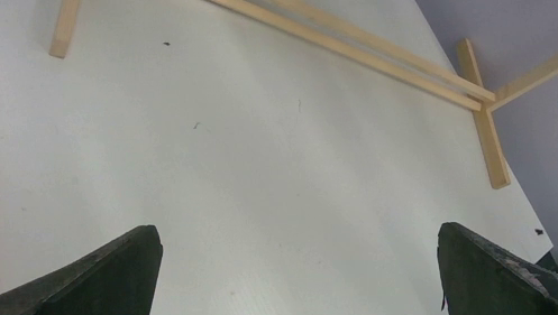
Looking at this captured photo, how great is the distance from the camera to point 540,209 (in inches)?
30.51

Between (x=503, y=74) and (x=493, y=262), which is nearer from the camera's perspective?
(x=493, y=262)

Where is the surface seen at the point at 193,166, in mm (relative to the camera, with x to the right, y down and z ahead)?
(-76, 8, 441)

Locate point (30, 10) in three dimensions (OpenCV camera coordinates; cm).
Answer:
(-21.0, -12.5, 42.4)

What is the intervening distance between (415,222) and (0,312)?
0.533m

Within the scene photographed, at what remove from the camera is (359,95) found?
61.5cm

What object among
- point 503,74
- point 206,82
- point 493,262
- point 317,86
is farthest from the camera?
point 503,74

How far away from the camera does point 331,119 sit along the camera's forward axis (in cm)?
56.8

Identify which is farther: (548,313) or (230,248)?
(230,248)

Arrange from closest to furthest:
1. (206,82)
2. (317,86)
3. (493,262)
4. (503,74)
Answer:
(493,262) → (206,82) → (317,86) → (503,74)

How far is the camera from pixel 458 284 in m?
0.124

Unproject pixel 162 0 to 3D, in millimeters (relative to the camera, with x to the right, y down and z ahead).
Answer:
(-119, -161, 510)

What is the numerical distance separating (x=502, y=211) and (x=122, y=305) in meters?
0.670

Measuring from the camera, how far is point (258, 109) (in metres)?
0.515

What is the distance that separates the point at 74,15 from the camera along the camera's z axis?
0.428m

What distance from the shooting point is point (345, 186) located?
0.531m

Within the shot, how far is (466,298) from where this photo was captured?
0.119 meters

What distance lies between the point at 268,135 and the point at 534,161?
1.650 ft

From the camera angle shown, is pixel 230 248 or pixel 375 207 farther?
pixel 375 207

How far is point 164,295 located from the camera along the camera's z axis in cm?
37.5

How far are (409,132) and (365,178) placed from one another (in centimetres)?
12.6

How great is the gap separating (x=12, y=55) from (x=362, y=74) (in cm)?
40.3

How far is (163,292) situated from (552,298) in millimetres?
333
